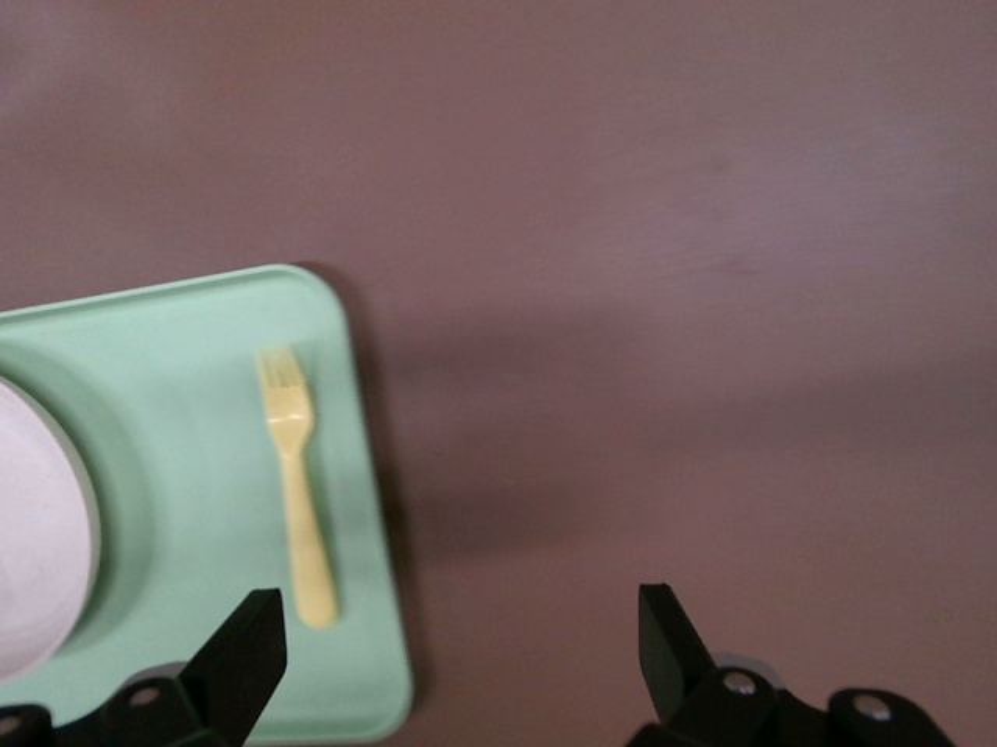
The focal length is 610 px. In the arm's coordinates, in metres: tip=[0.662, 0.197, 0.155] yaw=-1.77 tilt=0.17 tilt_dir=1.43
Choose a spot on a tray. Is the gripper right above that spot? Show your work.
Tray: at (144, 372)
Going straight down, the gripper lands at: (527, 456)
Offset right in the picture ~ -0.212 m
Offset up in the picture ~ 0.043 m
Picture right, in the arm's axes = (cos(yaw), sin(yaw)) = (cos(-1.77), sin(-1.77)) = (-0.198, -0.980)
Picture up, in the arm's axes = (-sin(yaw), cos(yaw)) = (0.980, -0.198)
Move = offset right * picture right + offset up * picture up = -0.212 * (-0.198, -0.980) + 0.043 * (0.980, -0.198) = (0.084, 0.199) m
Target = tip + move = (0.662, 0.197) + (0.084, 0.199) = (0.746, 0.396) m
Distance to move = sqrt(0.084**2 + 0.199**2) = 0.216 m
Lined up (within 0.02 m)? 0.216 >= 0.02, so no
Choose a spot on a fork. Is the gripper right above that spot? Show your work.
Fork: at (282, 382)
Going straight down, the gripper lands at: (527, 456)
Offset right in the picture ~ -0.128 m
Offset up in the picture ~ 0.038 m
Picture right, in the arm's axes = (cos(yaw), sin(yaw)) = (cos(-1.77), sin(-1.77)) = (-0.198, -0.980)
Picture up, in the arm's axes = (-sin(yaw), cos(yaw)) = (0.980, -0.198)
Move = offset right * picture right + offset up * picture up = -0.128 * (-0.198, -0.980) + 0.038 * (0.980, -0.198) = (0.063, 0.118) m
Target = tip + move = (0.662, 0.197) + (0.063, 0.118) = (0.725, 0.315) m
Distance to move = sqrt(0.063**2 + 0.118**2) = 0.134 m
Lined up (within 0.02 m)? 0.134 >= 0.02, so no
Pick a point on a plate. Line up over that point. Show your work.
Plate: at (50, 528)
Going straight down, the gripper lands at: (527, 456)
Offset right in the picture ~ -0.278 m
Offset up in the picture ~ -0.048 m
Picture right, in the arm's axes = (cos(yaw), sin(yaw)) = (cos(-1.77), sin(-1.77)) = (-0.198, -0.980)
Picture up, in the arm's axes = (-sin(yaw), cos(yaw)) = (0.980, -0.198)
Move = offset right * picture right + offset up * picture up = -0.278 * (-0.198, -0.980) + (-0.048) * (0.980, -0.198) = (0.008, 0.282) m
Target = tip + move = (0.662, 0.197) + (0.008, 0.282) = (0.670, 0.479) m
Distance to move = sqrt(0.008**2 + 0.282**2) = 0.282 m
Lined up before moving (within 0.02 m)? 0.282 >= 0.02, so no
